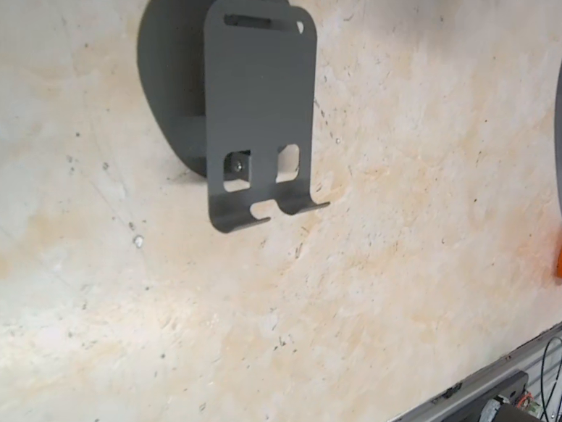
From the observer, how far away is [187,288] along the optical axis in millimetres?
226

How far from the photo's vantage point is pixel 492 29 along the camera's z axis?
1.146ft

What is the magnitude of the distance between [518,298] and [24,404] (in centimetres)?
47.8

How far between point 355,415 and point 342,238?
0.435 ft

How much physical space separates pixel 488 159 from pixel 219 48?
28.2cm

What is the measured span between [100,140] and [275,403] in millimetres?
171

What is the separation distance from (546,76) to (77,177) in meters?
0.416

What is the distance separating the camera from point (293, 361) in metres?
0.285

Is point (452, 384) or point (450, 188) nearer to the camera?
point (450, 188)

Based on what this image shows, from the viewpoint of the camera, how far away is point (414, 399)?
0.395 m

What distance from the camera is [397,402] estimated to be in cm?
37.8

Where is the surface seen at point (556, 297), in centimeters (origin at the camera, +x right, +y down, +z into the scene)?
(36.7, 10.7, 59.7)

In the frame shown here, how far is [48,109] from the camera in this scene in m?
0.176

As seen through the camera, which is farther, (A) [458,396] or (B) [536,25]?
(A) [458,396]

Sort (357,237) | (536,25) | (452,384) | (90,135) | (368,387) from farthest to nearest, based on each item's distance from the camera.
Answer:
1. (452,384)
2. (536,25)
3. (368,387)
4. (357,237)
5. (90,135)

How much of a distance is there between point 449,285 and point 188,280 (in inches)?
9.81

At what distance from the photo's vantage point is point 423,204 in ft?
1.109

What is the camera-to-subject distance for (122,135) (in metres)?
0.193

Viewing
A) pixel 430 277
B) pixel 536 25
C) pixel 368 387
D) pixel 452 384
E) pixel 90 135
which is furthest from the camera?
pixel 452 384

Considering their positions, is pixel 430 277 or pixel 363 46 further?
pixel 430 277

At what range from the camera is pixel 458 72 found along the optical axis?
0.331 metres

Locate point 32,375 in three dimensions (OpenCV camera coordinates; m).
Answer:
(-0.090, 0.058, 0.191)

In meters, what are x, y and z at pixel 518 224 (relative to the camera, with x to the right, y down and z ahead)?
(0.240, 0.013, 0.460)
